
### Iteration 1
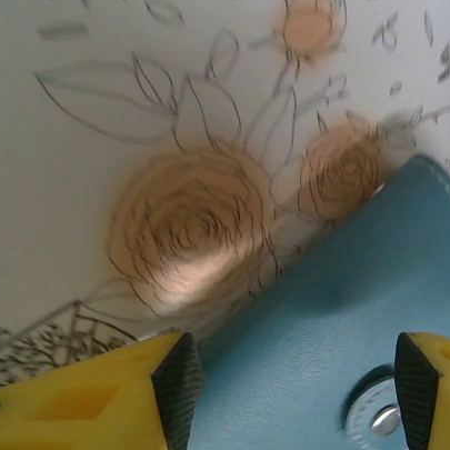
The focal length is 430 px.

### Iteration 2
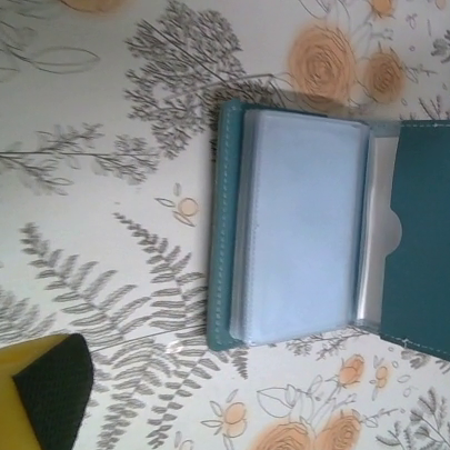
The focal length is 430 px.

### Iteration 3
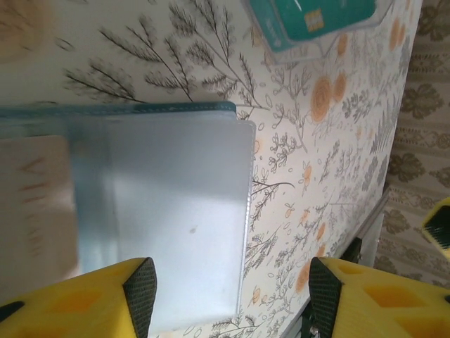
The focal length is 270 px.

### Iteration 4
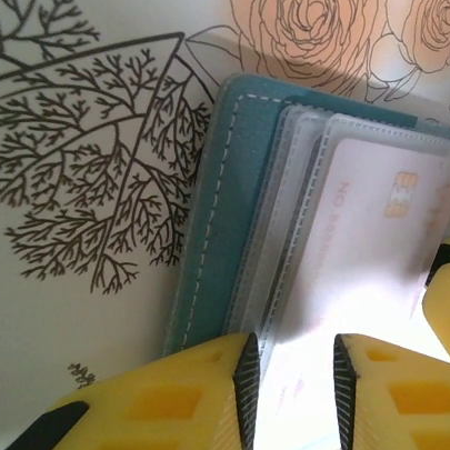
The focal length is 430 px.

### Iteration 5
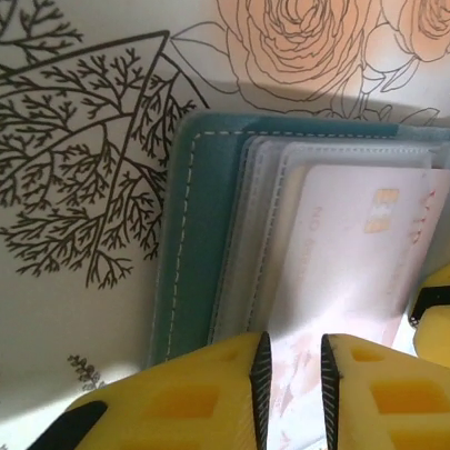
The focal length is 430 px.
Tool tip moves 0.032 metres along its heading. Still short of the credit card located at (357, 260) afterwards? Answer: no
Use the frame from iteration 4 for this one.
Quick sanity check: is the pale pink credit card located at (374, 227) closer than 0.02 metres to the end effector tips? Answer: no
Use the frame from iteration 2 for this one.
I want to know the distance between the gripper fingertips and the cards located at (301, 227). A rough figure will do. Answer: ~0.10 metres
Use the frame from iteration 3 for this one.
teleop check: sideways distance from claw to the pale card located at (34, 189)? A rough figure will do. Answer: left: 0.06 metres
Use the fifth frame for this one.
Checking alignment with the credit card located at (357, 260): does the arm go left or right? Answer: right
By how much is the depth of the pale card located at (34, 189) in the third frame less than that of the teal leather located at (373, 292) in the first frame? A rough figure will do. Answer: 0.03 metres
